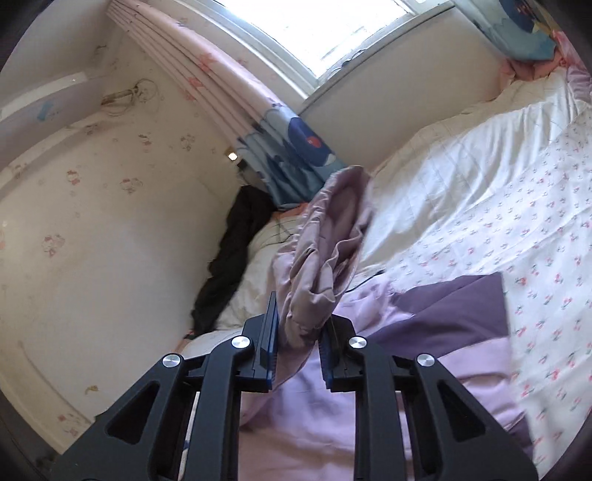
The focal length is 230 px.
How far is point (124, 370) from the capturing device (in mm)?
594

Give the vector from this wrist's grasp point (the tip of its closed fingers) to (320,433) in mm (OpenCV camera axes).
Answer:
(35, 237, 106)

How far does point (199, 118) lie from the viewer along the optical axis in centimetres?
102.3

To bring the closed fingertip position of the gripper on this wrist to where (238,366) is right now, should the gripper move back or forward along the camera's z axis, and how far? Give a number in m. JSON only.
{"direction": "back", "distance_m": 0.062}

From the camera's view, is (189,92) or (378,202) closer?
(378,202)

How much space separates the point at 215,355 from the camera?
0.07 metres

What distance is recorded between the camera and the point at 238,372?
0.06 m

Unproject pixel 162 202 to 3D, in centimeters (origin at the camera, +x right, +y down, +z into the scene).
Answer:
(-69.2, -20.2, 103.7)

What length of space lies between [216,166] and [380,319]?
115.3cm

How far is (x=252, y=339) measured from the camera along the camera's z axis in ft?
0.26

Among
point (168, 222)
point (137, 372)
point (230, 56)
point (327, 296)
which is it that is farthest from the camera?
point (168, 222)

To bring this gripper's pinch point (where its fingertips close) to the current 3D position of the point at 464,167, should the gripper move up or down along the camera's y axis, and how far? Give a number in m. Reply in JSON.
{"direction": "up", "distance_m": 0.216}

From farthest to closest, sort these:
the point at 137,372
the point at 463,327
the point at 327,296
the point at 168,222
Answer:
the point at 168,222, the point at 137,372, the point at 463,327, the point at 327,296

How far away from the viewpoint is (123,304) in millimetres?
713

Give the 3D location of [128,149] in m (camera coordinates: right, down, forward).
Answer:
(-0.959, -0.528, 0.978)

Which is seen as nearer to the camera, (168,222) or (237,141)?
(237,141)

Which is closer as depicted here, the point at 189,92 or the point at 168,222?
the point at 189,92

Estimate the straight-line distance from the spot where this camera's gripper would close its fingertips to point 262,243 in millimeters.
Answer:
770

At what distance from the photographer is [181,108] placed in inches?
39.92

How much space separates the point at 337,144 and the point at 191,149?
84.6cm

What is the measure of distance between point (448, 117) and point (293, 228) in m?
0.76

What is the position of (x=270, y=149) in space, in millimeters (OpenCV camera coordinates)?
(-100, -376, 885)

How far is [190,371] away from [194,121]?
1.31 m

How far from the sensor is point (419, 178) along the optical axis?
21.37 inches

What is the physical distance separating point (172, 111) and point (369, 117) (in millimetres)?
1087

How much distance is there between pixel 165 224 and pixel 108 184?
39.7 cm

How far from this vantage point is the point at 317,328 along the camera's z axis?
0.280 feet
